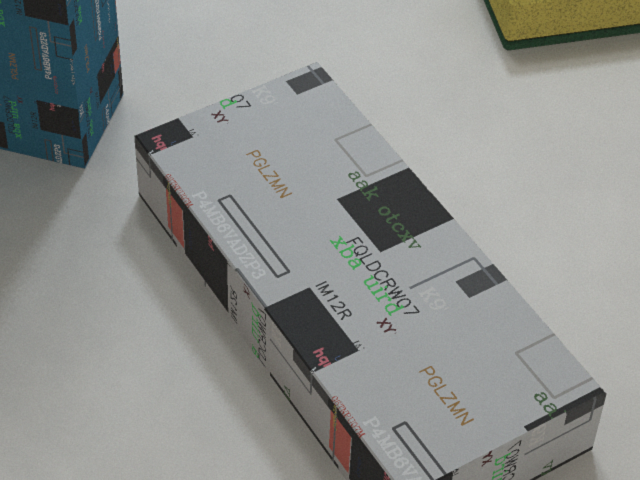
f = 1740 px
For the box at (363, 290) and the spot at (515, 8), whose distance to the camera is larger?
spot at (515, 8)
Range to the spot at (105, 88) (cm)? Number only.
85.3
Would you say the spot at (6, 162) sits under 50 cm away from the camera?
No.
